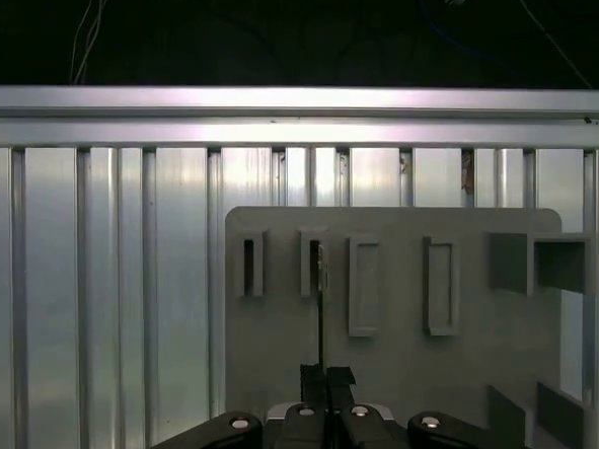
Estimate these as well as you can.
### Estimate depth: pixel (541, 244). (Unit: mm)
243

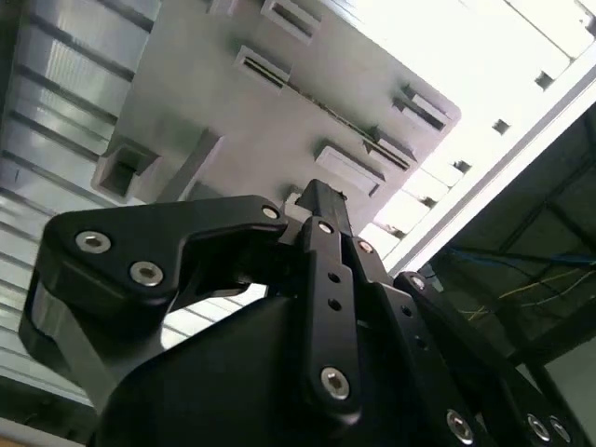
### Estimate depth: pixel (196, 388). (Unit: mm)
61

